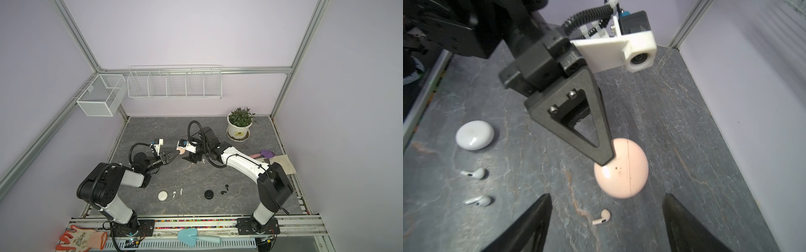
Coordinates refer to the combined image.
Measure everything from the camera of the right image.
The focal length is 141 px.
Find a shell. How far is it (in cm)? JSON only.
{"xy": [628, 165], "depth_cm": 12.5}
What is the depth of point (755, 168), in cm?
37.9
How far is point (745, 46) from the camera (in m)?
0.41
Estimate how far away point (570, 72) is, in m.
0.12
